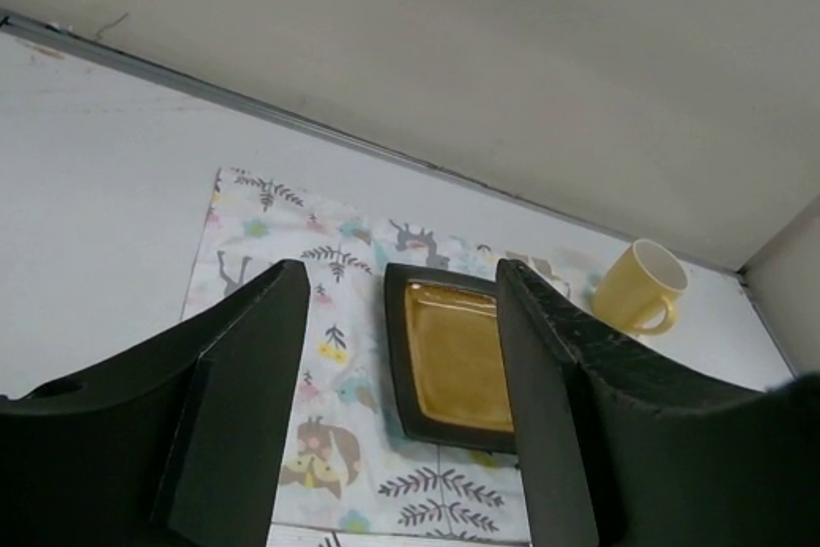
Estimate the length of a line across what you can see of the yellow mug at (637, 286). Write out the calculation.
Physical span ≈ 8.4 cm
Edge pixels: (607, 271), (673, 304)
Span in the image = √((673 − 607)² + (304 − 271)²) = 74 px
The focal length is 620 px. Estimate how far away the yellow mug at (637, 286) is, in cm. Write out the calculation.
Depth = focal length × physical span ÷ span in the image = 620 × 8.4 ÷ 74 = 70.4 cm
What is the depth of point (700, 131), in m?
0.867
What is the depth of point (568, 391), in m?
0.077
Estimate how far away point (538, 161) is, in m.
0.874
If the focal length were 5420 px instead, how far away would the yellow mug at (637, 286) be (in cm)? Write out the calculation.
Depth = focal length × physical span ÷ span in the image = 5420 × 8.4 ÷ 74 = 615.2 cm
